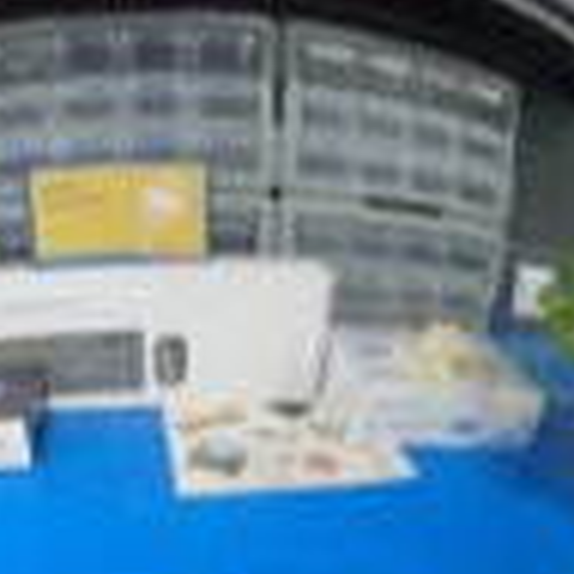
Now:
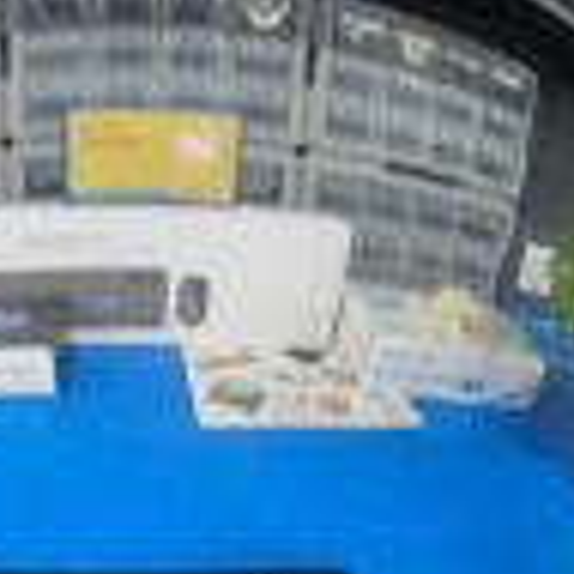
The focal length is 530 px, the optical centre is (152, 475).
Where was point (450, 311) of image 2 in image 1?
[439, 351]
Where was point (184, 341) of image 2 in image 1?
[164, 402]
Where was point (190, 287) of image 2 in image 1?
[167, 346]
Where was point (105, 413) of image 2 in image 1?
[83, 484]
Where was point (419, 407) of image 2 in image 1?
[411, 456]
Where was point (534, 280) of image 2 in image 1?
[530, 303]
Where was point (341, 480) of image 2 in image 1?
[326, 543]
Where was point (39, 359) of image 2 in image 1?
[13, 432]
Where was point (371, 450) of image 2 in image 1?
[359, 507]
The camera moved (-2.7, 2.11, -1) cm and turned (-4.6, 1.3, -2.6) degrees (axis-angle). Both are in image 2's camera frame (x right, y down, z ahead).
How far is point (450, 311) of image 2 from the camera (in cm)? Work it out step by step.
In image 1: (439, 351)
Lens distortion: too large to triangulate
Depth ~ 43.5 cm
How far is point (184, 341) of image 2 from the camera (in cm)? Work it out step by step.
In image 1: (164, 402)
Lens distortion: small
Corrected for the turn = (164, 402) rotated by (4.6, -1.3, 2.6) degrees = (156, 358)
Disparity in x = 156 - 184 = -28 px
Pixels from centre = 156 - 152 = 4 px
Depth = (focal length * move right - pixels from centre * move ahead) / disparity = (530 * (-2.7) - 4 * (-1)) / (-28) = (-1431 - (-4)) / (-28) = -1427 / (-28) = 51.0 cm
